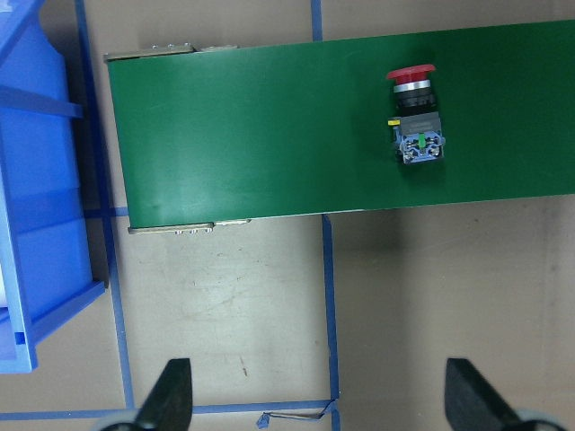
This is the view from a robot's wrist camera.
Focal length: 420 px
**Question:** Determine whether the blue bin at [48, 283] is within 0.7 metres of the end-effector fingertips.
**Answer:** Yep.

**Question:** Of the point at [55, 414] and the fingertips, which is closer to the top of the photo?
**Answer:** The fingertips.

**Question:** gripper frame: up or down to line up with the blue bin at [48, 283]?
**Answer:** Down.

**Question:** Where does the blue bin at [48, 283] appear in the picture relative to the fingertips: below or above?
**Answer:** Above.

